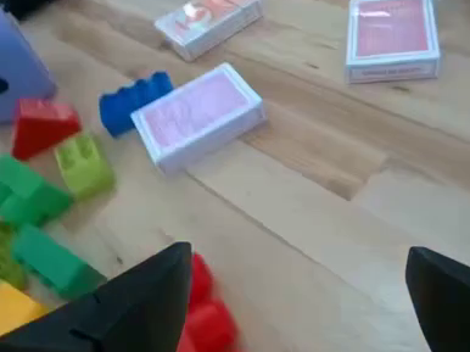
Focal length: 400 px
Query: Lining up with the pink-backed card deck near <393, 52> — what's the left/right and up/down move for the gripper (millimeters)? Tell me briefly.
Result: You'd go 86 mm to the right and 50 mm up.
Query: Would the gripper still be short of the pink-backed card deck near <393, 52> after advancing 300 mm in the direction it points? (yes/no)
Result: no
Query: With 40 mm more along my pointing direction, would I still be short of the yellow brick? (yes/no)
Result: yes
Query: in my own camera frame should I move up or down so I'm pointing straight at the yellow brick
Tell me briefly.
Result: In the picture, down.
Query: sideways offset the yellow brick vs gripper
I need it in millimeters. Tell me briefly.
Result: 155 mm to the left to line up with the yellow brick.
